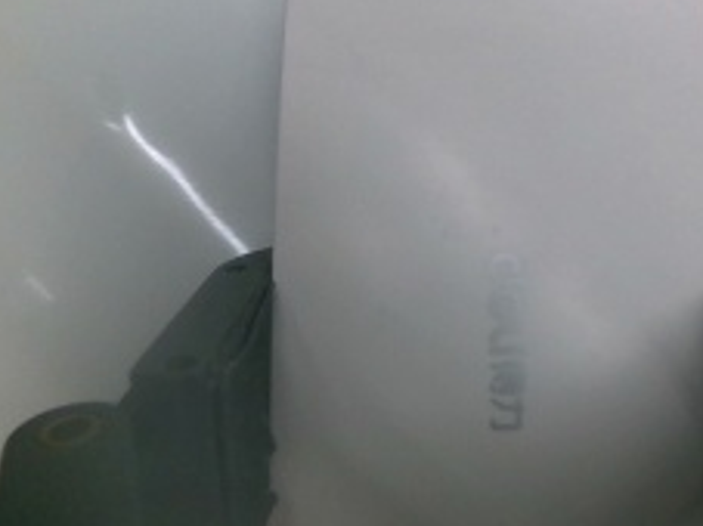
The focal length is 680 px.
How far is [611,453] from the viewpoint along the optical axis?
0.082m

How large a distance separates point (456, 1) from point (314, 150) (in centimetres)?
2.8

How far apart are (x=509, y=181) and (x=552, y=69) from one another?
0.017 metres

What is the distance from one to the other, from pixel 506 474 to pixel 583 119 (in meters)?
0.047

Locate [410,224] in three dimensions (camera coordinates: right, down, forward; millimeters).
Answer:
(8, -5, 86)

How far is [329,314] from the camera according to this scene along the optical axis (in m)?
0.087

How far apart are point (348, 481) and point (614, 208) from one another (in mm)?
49

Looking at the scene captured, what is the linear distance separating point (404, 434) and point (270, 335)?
0.021 metres

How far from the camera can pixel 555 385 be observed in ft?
0.269

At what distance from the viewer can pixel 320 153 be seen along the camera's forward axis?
0.089m

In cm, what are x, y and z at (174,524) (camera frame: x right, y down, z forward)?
(-1.8, 2.8, 7.4)

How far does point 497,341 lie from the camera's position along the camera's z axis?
0.083 meters

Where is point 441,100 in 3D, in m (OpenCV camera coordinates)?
(0.012, -0.021, 0.088)

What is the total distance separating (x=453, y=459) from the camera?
0.084 meters

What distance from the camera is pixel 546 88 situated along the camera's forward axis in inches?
3.41

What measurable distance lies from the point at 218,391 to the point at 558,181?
49 millimetres

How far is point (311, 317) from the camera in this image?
0.287ft

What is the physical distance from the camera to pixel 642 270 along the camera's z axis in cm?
8.3
